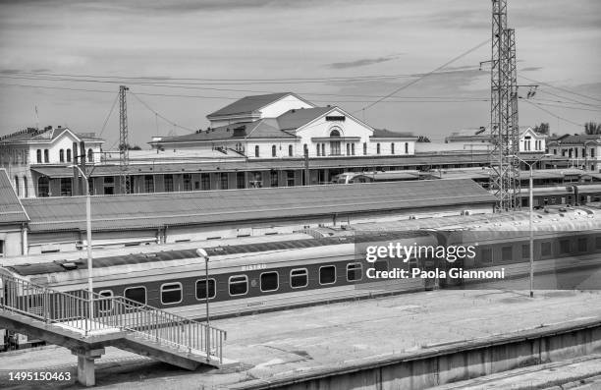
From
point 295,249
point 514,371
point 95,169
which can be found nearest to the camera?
point 514,371

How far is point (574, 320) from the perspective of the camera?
3095cm

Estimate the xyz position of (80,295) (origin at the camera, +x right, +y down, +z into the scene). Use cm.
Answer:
(-733, 333, 2814)

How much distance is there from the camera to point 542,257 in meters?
41.3

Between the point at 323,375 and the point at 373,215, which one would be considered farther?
the point at 373,215

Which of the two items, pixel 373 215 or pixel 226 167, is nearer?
pixel 373 215

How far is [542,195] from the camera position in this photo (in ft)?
234

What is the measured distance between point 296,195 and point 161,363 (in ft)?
104

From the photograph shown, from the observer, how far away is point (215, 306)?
1224 inches

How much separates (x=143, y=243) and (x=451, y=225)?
16026mm

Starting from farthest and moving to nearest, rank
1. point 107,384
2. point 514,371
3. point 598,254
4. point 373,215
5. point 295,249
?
point 373,215
point 598,254
point 295,249
point 514,371
point 107,384

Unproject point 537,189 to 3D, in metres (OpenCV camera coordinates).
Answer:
(20.13, -0.50, 71.88)

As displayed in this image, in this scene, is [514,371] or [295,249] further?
[295,249]

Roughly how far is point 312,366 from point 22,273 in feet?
33.3

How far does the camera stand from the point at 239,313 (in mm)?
31781

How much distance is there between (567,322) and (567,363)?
2.12m

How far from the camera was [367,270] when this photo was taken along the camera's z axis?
36.1 m

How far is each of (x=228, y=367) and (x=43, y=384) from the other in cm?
502

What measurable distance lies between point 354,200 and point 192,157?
25892mm

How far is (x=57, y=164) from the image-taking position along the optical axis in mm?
70062

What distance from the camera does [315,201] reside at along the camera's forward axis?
180 feet

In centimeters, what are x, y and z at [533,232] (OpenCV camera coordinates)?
(1142, 183, 4144)

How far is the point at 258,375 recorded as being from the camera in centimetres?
2348
